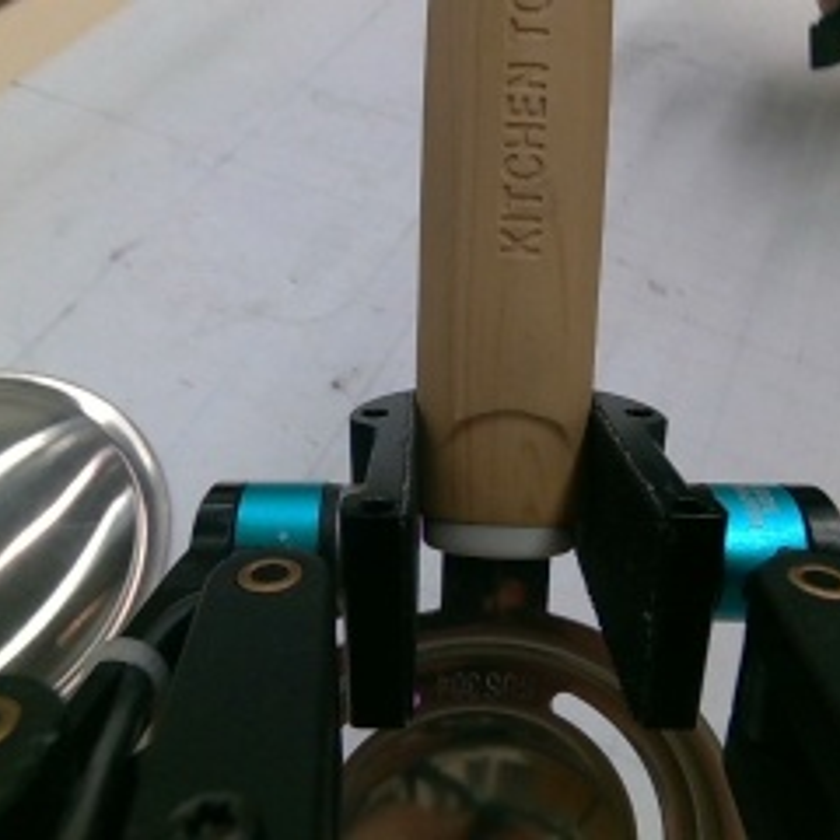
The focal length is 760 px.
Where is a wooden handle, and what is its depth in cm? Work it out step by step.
Pixel: (516, 50)
Edge pixels: (422, 272), (597, 278)
Size in the image = √((597 - 422)² + (278 - 272)²) = 175 px
Physical size ≈ 2.0 cm
Depth = focal length × physical size / size in the image = 760 × 2.0 / 175 = 8.7 cm
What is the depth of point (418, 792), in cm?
8.3
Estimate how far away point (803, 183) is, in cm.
38.0
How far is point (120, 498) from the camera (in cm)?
25.6
